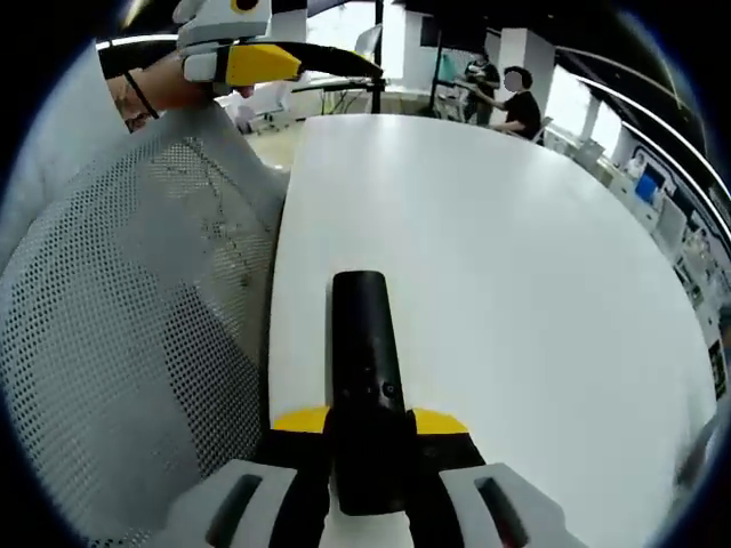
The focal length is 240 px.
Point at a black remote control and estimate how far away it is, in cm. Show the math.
Position in the image: (363, 343)
Edges: (333, 395), (401, 390)
Apparent size = √((401 - 333)² + (395 - 390)²) = 68 px
Physical size ≈ 3.3 cm
Depth = focal length × physical size / apparent size = 240 × 3.3 / 68 = 11.6 cm
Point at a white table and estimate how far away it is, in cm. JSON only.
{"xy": [514, 263], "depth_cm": 20.1}
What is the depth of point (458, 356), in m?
0.144
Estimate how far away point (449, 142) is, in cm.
43.8
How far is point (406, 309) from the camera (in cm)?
16.6
